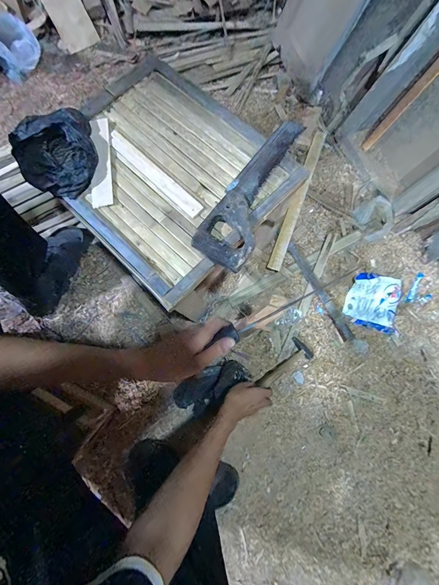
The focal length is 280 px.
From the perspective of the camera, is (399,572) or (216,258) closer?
(216,258)

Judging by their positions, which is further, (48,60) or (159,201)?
(48,60)

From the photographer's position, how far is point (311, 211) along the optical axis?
0.865m

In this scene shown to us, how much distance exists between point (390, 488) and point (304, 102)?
3.986ft

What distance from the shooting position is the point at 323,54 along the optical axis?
90.2cm

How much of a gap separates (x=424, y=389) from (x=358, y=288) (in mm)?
308

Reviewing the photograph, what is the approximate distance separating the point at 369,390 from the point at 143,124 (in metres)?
0.818

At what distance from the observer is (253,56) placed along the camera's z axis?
1050 millimetres

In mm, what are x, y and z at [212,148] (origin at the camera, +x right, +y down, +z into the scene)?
(-12, -274, 522)

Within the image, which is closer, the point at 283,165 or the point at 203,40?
the point at 283,165

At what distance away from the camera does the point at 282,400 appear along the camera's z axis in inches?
28.29

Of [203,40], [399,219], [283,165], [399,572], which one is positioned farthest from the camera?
[203,40]

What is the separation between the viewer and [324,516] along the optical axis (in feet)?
2.188

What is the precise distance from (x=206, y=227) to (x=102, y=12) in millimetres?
1255

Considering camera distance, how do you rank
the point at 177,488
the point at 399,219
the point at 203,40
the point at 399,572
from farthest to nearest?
the point at 203,40 > the point at 399,219 > the point at 399,572 > the point at 177,488

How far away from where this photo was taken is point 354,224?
84.1cm

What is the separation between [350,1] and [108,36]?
35.74 inches

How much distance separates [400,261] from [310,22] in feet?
2.871

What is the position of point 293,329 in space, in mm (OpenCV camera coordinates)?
(207, 101, 761)

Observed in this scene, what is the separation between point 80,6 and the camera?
3.511ft

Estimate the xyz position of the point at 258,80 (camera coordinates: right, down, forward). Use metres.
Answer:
(0.148, -0.804, 1.038)

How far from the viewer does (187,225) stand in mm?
490

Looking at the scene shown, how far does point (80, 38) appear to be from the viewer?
1101 mm
